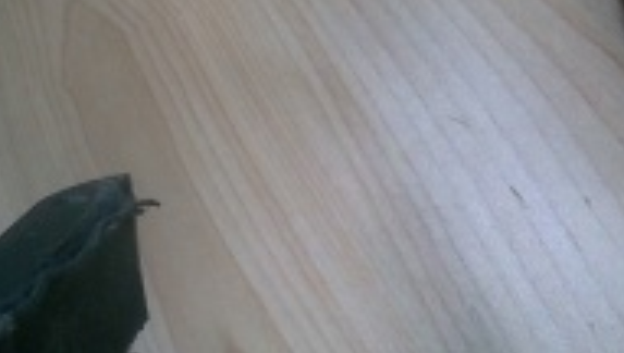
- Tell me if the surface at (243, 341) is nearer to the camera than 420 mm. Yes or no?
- yes
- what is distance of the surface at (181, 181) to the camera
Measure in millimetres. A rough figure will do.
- around 195 mm
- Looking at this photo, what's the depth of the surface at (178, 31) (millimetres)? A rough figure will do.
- around 218 mm
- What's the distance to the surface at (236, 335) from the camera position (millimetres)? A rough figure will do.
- around 174 mm
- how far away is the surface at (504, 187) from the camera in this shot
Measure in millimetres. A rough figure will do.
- around 178 mm
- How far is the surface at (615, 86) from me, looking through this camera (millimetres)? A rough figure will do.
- around 185 mm
